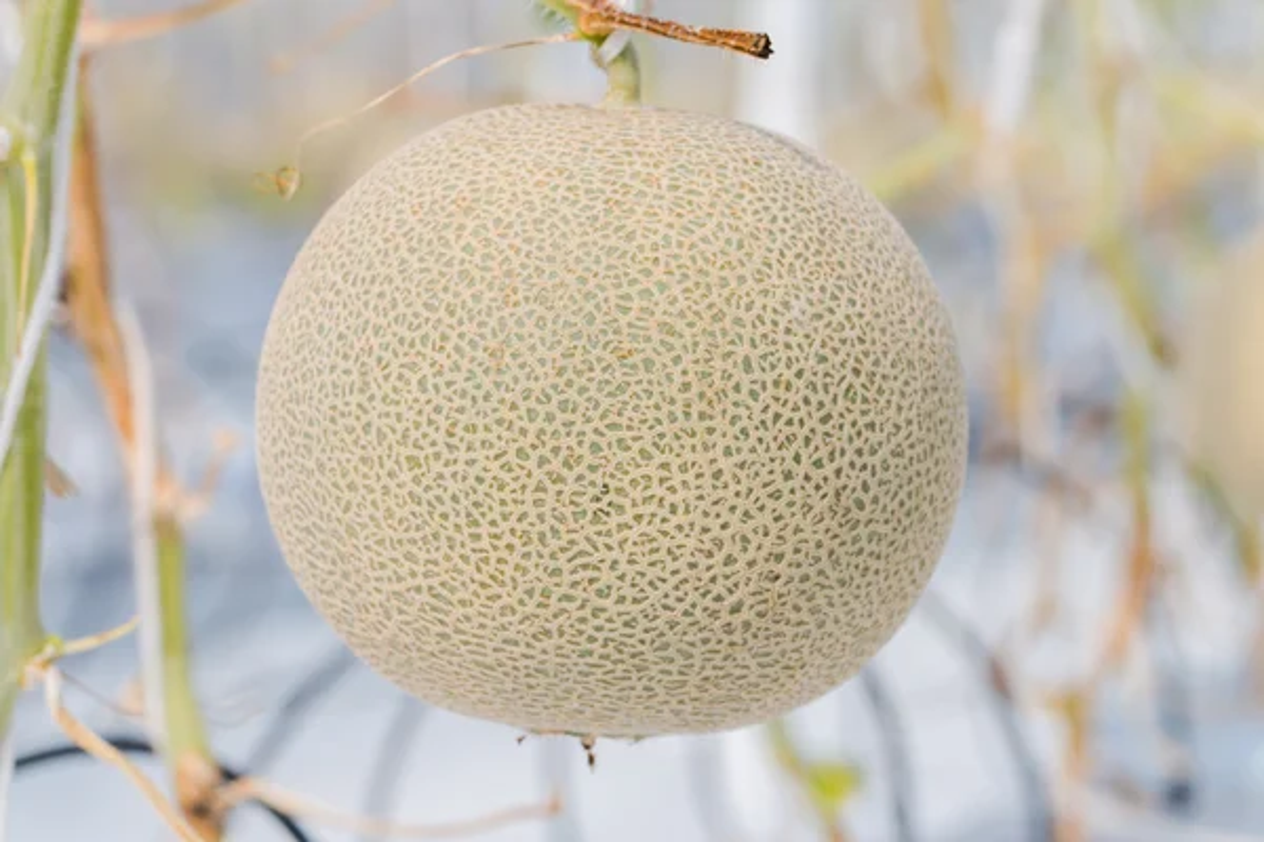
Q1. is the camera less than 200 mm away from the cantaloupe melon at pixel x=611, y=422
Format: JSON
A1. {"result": false}

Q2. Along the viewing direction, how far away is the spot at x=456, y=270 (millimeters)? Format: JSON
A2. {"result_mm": 421}

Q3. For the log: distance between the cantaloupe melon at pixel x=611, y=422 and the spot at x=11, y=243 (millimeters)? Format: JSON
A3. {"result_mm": 137}

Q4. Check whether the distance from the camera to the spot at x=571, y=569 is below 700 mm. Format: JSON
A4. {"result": true}

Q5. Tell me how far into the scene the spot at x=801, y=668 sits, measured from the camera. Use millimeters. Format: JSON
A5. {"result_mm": 441}

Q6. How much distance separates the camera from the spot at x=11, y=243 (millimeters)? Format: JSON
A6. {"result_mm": 439}

